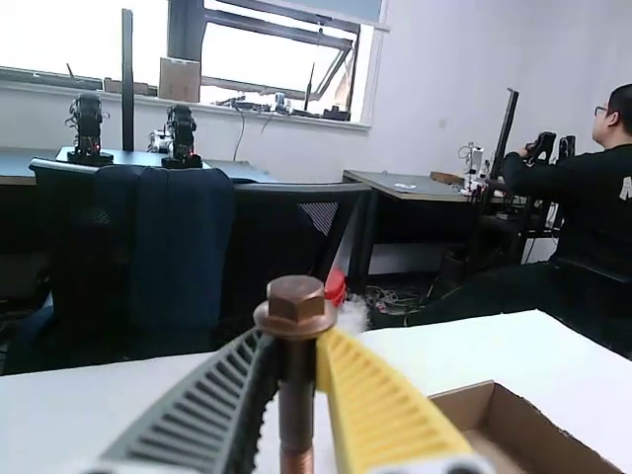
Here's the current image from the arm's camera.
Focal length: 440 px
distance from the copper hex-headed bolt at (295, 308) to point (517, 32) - 9.8ft
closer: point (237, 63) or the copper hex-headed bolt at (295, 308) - the copper hex-headed bolt at (295, 308)
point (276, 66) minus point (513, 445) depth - 6.1ft
